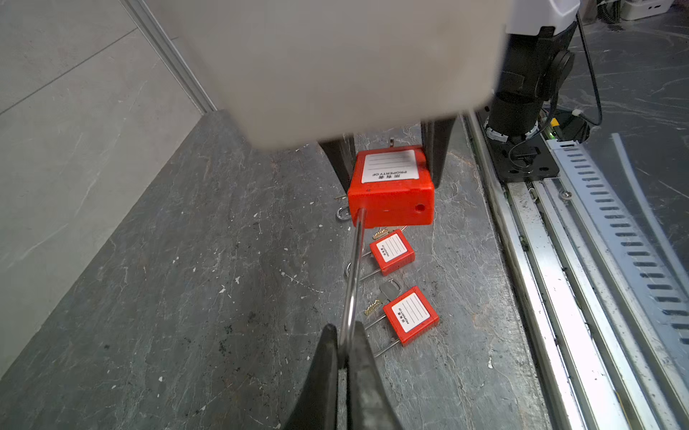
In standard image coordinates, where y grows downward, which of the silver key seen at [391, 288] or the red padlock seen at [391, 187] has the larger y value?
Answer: the silver key
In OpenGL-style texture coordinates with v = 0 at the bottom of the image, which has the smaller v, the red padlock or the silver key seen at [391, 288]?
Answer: the silver key
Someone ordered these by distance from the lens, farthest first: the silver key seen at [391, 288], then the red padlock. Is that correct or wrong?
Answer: correct
